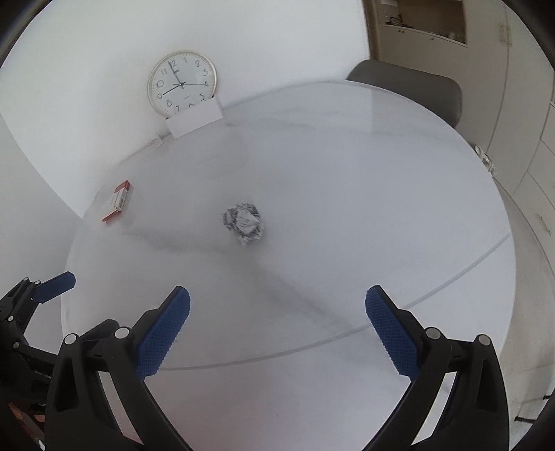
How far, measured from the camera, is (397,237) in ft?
0.879

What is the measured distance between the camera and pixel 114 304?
309mm

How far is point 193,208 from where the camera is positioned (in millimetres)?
399

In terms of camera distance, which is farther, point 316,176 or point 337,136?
point 337,136

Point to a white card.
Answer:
(194, 118)

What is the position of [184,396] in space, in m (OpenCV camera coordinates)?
(-0.125, 0.227, 0.200)

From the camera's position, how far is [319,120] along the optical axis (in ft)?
1.590

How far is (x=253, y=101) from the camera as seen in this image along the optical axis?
672 mm

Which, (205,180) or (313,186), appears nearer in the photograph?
(313,186)

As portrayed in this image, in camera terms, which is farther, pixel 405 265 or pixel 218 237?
pixel 218 237

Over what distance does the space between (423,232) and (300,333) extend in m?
0.223

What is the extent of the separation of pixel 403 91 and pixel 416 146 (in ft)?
1.241

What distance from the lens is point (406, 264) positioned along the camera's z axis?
0.798 feet

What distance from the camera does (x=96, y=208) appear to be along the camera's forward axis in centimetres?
54.9

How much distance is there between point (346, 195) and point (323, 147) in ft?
0.474

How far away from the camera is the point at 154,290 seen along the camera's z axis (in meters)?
0.309

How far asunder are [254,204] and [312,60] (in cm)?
66.2

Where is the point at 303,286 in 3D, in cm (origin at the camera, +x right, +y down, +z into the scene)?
(3.3, 7.4, 26.4)

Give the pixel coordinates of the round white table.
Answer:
[347,208]

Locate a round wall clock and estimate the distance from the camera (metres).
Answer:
[182,83], 0.540 metres
